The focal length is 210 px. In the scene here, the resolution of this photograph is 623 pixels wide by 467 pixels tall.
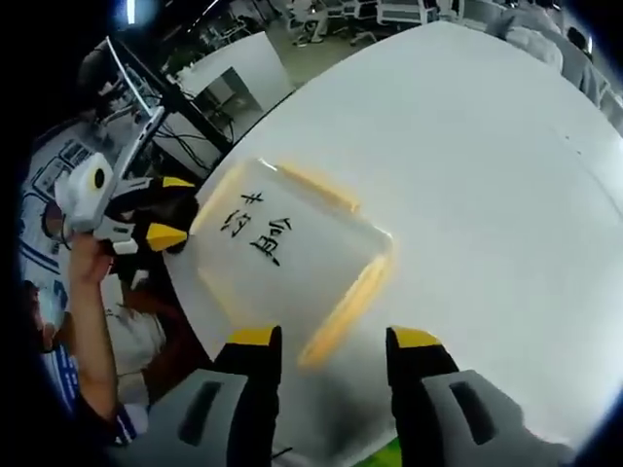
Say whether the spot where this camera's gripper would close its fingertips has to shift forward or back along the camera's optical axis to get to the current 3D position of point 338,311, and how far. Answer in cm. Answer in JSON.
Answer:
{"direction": "forward", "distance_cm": 3.6}

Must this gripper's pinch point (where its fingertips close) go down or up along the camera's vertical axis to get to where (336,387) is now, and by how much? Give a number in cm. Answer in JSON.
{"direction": "down", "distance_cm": 8.2}

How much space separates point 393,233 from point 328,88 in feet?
0.946

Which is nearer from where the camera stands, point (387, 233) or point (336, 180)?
point (387, 233)

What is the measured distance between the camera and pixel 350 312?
0.535ft

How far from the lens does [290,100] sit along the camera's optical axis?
0.309 meters

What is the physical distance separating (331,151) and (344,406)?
0.277 m

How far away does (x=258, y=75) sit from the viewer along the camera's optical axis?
117.2cm

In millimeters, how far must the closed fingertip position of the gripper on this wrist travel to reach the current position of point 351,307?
34

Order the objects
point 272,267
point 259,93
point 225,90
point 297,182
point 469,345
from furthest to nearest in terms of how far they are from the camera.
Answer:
point 225,90, point 259,93, point 297,182, point 272,267, point 469,345

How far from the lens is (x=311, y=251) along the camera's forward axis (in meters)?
0.199

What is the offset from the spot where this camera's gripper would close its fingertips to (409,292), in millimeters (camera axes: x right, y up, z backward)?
(54, 8, -37)

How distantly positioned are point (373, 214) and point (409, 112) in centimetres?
16.5

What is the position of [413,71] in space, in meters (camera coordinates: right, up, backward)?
(0.146, 0.302, -0.266)

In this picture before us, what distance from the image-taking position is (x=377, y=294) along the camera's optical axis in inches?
6.75

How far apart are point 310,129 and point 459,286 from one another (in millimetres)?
265

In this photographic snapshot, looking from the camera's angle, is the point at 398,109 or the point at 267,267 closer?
the point at 267,267

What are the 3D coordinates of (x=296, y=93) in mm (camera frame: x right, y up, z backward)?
(-69, 267, -314)

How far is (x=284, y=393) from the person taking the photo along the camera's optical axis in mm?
159

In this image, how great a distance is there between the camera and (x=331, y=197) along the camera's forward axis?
210 mm

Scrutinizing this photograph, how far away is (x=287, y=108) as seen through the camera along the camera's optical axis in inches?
11.83

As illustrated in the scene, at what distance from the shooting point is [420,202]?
18.8 cm

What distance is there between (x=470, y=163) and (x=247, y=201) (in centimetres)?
27.1

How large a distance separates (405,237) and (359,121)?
6.76 inches

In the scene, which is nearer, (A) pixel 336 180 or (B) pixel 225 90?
(A) pixel 336 180

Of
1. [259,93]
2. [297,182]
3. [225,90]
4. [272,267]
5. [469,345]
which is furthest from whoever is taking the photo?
[225,90]

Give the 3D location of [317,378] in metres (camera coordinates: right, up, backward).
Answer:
(-0.014, -0.131, -0.158)
